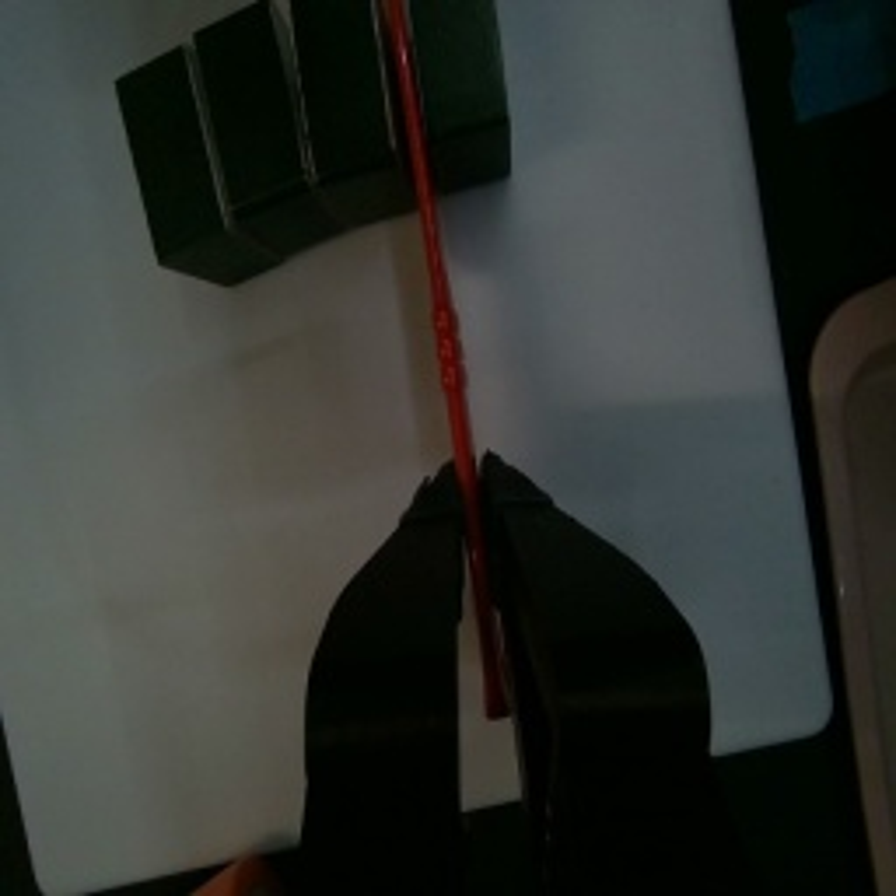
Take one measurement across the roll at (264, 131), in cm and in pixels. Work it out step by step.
True span: about 2.1 cm
Endpoints: (215, 145), (300, 122)
Apparent span = sqrt((300 - 215)^2 + (145 - 122)^2) = 88 px
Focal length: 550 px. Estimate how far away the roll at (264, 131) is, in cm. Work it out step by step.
Depth = focal length * true span / apparent span = 550 * 2.1 / 88 = 13.1 cm
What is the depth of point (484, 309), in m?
0.17
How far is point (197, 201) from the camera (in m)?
0.13
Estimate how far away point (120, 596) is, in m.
0.18
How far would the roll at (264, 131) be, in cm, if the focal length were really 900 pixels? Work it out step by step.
Depth = focal length * true span / apparent span = 900 * 2.1 / 88 = 21.5 cm
